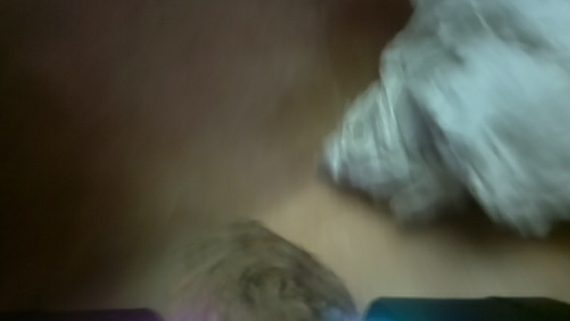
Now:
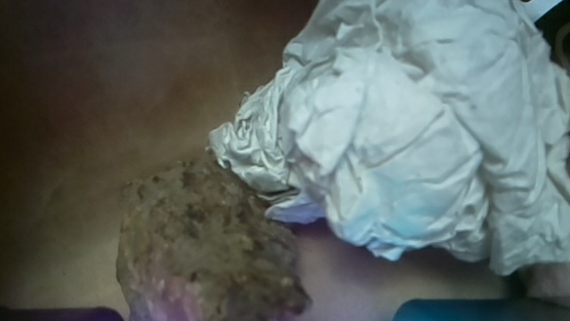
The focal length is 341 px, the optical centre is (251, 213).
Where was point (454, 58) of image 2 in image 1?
[556, 32]
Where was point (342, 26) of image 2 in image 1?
[442, 24]
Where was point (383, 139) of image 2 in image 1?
[514, 105]
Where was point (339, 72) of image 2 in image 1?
[461, 57]
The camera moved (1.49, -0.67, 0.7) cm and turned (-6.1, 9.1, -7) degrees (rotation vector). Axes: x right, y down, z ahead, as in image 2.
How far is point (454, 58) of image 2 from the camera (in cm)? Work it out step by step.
Same point in image 1: (556, 32)
Lens distortion: too large to triangulate
Depth ≈ 3.9 cm
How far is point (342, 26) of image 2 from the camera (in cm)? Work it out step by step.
Same point in image 1: (442, 24)
Lens distortion: too large to triangulate
Depth ≈ 5.1 cm
